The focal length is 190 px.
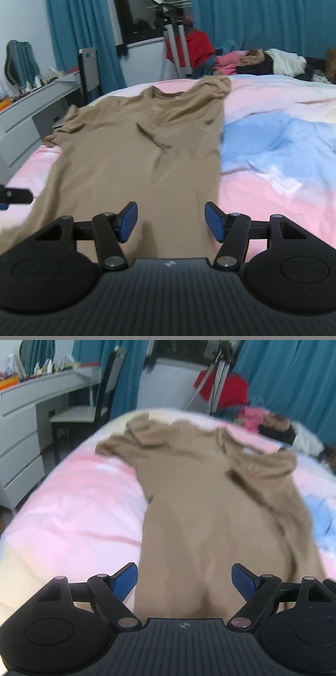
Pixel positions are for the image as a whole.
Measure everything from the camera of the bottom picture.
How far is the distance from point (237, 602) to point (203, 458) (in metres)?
0.310

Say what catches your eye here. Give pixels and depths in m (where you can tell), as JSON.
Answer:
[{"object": "white dresser", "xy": [10, 443]}, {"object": "bed stand teal curtains", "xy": [312, 383], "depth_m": 1.091}]

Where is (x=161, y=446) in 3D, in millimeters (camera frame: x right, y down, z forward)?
(-17, -133, 408)

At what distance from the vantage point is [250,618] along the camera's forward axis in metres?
0.058

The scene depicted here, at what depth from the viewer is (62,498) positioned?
28.0 centimetres

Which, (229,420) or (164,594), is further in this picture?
(229,420)

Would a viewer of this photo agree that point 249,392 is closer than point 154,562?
No

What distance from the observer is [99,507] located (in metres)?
0.277

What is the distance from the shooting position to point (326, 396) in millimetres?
1105

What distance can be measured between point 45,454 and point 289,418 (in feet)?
7.392

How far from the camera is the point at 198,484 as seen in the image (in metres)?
0.345

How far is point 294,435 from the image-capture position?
1086 mm

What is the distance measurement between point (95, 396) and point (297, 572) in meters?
1.863

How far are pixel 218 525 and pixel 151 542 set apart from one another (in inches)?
4.03

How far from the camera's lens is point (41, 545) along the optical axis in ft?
0.702

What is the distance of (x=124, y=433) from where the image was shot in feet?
1.386

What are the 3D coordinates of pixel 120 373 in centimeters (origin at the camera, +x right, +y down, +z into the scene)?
(-43.2, -116.8, 135.2)

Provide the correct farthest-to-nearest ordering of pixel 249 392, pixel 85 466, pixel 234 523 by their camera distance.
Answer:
pixel 249 392 > pixel 85 466 > pixel 234 523
